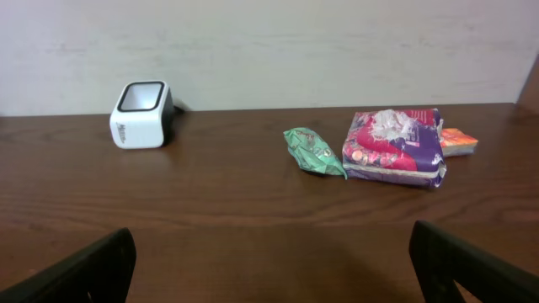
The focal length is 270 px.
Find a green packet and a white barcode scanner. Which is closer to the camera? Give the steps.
Green packet: at (309, 150), depth ≈ 39.7 cm
White barcode scanner: at (143, 113), depth ≈ 45.3 cm
Compare the depths: 39.7 < 45.3
Closer to the camera: green packet
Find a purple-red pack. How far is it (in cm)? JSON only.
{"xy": [392, 148], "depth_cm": 35.9}
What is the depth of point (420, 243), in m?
0.091
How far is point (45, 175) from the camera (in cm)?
42.1
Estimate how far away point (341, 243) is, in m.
0.294
